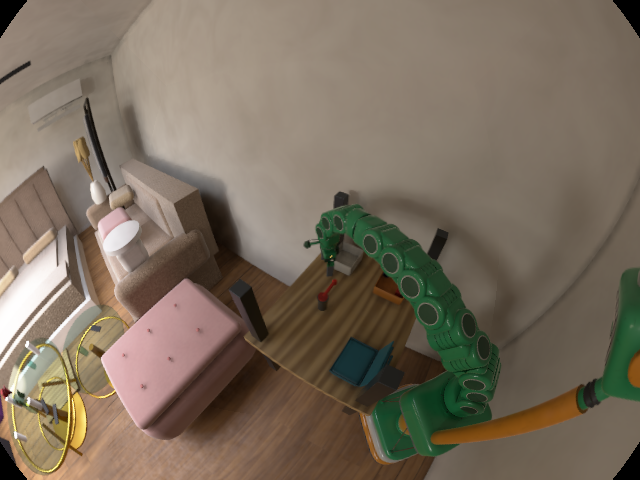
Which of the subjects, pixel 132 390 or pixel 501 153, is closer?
pixel 501 153

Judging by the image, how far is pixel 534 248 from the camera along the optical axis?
663 millimetres

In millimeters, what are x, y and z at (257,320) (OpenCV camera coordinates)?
(-209, 269, 712)

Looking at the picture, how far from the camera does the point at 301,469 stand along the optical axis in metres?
0.895

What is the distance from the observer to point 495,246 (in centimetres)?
78.3

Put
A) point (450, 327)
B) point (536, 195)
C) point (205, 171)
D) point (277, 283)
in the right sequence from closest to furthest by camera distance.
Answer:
point (450, 327) < point (536, 195) < point (205, 171) < point (277, 283)

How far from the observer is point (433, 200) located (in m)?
0.858

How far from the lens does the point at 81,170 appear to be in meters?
2.152

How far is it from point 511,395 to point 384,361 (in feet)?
2.871

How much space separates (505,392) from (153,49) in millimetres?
3622

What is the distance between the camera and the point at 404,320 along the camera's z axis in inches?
34.60

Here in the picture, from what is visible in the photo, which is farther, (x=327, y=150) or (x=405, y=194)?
(x=327, y=150)

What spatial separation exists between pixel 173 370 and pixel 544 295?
1.946m

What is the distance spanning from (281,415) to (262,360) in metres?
0.437

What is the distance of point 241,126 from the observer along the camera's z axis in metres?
1.202

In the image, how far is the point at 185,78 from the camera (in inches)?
46.96

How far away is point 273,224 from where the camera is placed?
1585mm

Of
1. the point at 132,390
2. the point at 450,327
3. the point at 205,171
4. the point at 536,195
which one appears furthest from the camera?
the point at 205,171

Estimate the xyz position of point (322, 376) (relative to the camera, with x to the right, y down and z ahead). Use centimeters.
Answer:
(0.9, 48.4, 70.9)

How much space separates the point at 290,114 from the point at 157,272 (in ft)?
4.354

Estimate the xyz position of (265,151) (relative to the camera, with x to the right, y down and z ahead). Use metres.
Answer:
(-0.314, -0.509, 1.220)

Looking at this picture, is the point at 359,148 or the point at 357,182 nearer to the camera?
the point at 359,148

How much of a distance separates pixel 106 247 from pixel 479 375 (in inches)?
74.96
